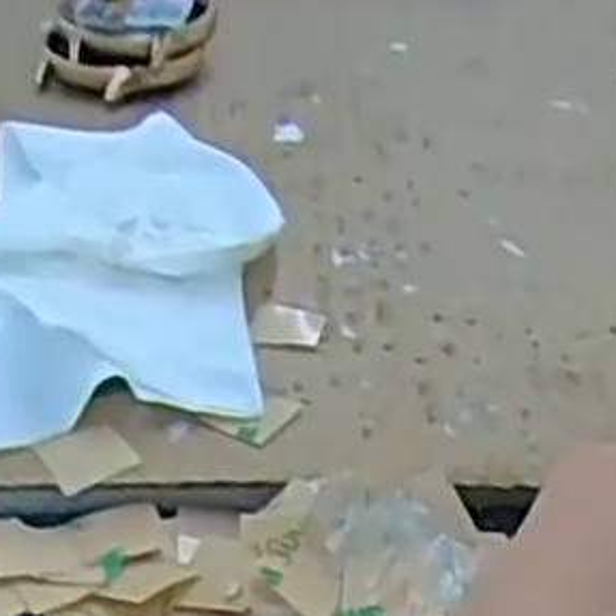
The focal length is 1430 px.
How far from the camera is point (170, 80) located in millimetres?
400

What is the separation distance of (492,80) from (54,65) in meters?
0.124

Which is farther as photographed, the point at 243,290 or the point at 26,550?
the point at 243,290

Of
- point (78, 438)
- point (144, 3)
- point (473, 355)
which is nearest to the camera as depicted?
point (78, 438)

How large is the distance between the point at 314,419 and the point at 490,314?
54 mm

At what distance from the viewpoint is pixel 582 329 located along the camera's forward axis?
0.306 metres

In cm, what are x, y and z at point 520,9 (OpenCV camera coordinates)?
(7.1, -9.9, 47.8)

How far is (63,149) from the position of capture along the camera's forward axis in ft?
1.170

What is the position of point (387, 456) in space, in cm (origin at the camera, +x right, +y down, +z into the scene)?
(1.5, 2.8, 26.8)

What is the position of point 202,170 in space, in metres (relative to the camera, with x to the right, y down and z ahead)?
(-0.025, -0.032, 0.345)

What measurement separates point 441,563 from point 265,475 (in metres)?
0.047

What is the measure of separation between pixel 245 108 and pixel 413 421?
154mm

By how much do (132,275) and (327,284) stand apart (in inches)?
1.71

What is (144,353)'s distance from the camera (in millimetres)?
284

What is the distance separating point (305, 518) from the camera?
0.750 feet

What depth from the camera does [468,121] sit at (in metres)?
0.394

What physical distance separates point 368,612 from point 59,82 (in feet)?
0.742

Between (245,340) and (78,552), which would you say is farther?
(245,340)

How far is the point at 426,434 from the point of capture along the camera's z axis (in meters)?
0.275

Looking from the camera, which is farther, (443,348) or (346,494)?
(443,348)

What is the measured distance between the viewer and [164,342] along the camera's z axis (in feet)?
0.953

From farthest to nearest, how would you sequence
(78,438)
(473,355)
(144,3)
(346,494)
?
1. (144,3)
2. (473,355)
3. (78,438)
4. (346,494)

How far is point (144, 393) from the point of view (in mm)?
271
